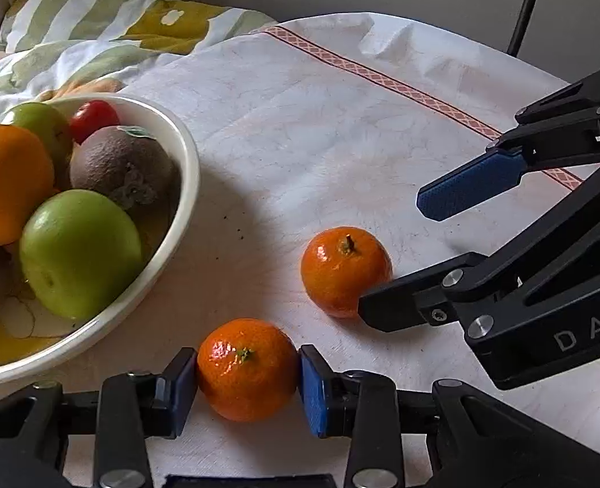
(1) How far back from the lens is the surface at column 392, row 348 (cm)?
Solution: It's 17.9 centimeters away.
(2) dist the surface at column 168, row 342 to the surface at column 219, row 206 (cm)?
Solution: Somewhere around 8.3 centimeters.
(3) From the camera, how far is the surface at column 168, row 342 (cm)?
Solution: The surface at column 168, row 342 sits about 17.6 centimeters away.
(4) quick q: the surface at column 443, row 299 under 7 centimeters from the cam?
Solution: No.
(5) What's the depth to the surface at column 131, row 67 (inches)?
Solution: The camera is 25.7 inches from the surface at column 131, row 67.
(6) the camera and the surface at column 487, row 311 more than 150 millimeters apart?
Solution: No.
